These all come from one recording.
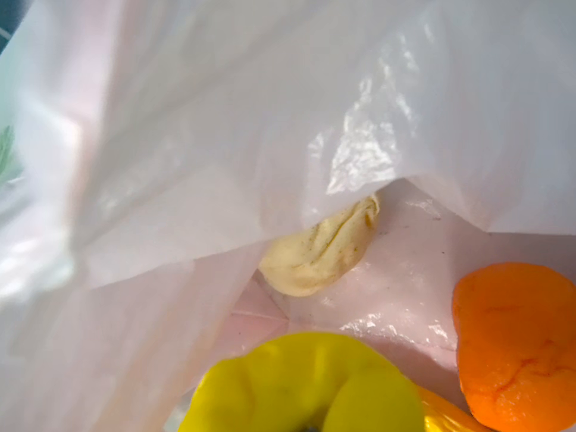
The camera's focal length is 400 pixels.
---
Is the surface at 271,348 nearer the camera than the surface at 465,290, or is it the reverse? surface at 271,348
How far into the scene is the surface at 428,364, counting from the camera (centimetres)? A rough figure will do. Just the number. 21
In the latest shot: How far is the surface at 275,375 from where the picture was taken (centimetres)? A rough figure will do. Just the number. 9
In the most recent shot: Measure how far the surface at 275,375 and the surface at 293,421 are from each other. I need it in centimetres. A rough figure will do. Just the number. 1
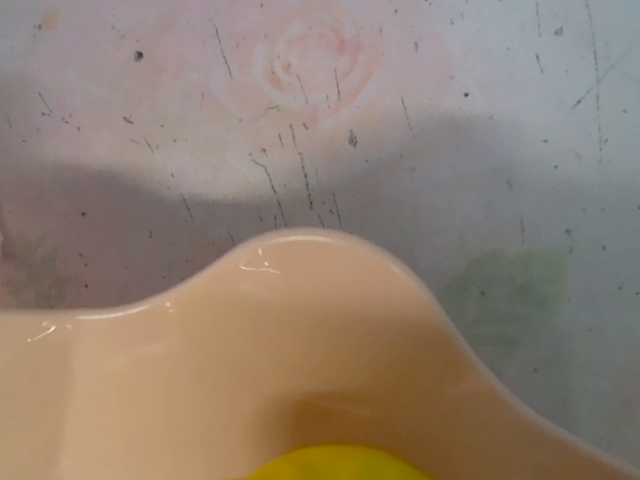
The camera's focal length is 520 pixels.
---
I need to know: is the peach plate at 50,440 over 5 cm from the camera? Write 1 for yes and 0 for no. 1
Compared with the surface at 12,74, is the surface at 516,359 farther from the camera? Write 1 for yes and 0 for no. 0
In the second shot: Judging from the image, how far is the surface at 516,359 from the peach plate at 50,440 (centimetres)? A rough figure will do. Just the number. 13
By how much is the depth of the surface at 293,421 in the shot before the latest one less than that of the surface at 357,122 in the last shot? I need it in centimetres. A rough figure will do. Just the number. 9
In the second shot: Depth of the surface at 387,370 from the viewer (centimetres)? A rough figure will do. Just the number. 10
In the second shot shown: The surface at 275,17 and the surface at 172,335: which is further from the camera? surface at 275,17
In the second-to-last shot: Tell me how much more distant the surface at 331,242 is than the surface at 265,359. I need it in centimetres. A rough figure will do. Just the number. 8
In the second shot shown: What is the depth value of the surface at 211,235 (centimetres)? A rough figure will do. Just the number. 17
